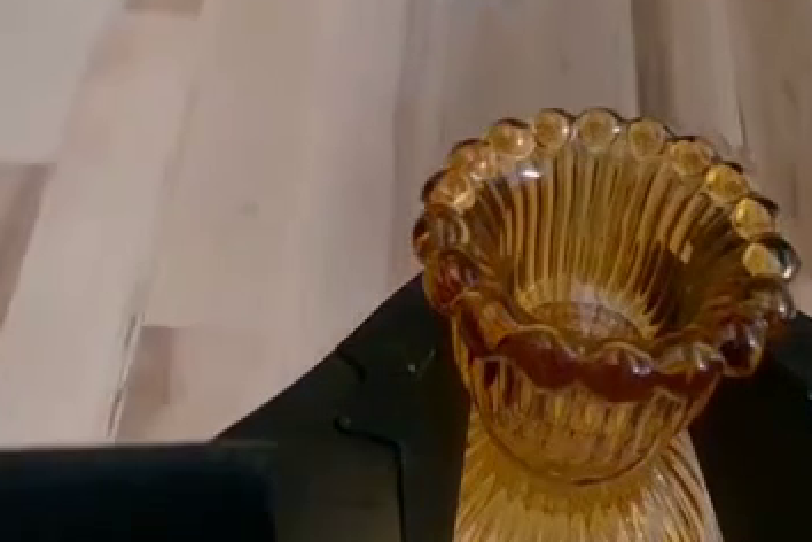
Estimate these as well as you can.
> Work out how far the amber candle stick holder @ (606, 256) is from the camera's viewpoint. Reply in plain English.
From the lens, the amber candle stick holder @ (606, 256) is about 92 mm away.
> How much should the hand move in the plane at right angles to the fingers to point right at the amber candle stick holder @ (606, 256)? Reply in plain English.
The lateral and vertical move bringing the gripper in line with the amber candle stick holder @ (606, 256) is 1 mm right and 12 mm up.
